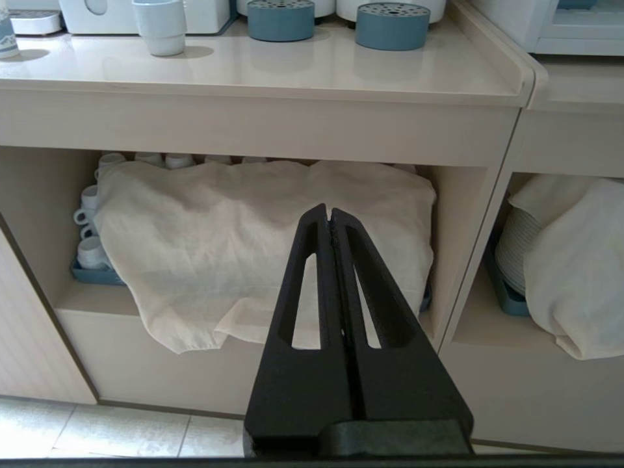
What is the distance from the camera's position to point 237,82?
22.73 inches

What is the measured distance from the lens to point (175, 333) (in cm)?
89.4

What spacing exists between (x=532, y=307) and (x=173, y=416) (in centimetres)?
93.5

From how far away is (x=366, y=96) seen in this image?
22.18 inches

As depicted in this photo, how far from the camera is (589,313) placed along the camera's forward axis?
0.855 m

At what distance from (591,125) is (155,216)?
0.778m

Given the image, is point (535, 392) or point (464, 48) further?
point (535, 392)

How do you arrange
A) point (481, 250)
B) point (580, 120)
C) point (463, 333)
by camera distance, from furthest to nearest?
point (463, 333) → point (481, 250) → point (580, 120)

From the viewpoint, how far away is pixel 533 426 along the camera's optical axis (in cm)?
103.2

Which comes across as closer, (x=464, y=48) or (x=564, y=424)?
(x=464, y=48)

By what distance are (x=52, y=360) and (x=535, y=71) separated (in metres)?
1.164

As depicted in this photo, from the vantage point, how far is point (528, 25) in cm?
62.2

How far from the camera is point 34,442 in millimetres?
1079

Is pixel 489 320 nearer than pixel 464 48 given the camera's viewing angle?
No

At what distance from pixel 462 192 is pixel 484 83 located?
205 millimetres

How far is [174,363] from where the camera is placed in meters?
0.990

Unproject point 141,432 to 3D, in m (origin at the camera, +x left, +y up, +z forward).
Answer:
(0.460, -0.533, 1.106)

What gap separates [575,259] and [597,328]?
15.5 centimetres

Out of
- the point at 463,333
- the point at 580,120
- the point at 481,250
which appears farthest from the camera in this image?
the point at 463,333

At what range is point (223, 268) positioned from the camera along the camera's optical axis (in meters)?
0.895

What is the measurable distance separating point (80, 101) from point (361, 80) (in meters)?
0.405

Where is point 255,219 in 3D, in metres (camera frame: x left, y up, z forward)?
(0.116, 0.030, 0.847)

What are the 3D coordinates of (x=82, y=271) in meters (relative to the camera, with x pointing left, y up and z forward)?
(0.532, -0.086, 0.952)
